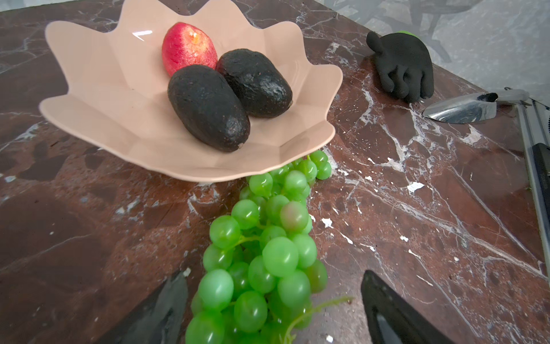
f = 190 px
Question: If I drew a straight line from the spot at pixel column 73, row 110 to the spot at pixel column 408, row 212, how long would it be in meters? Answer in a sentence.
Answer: I get 0.305 meters.

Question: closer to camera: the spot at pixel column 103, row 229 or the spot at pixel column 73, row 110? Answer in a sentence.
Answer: The nearer one is the spot at pixel column 73, row 110.

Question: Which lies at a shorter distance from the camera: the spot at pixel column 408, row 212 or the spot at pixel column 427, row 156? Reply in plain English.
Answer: The spot at pixel column 408, row 212, by the look of it.

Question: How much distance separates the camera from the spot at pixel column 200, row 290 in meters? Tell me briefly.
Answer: Approximately 0.101 meters.

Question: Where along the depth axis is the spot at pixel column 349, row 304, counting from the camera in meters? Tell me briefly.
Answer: About 0.154 meters.

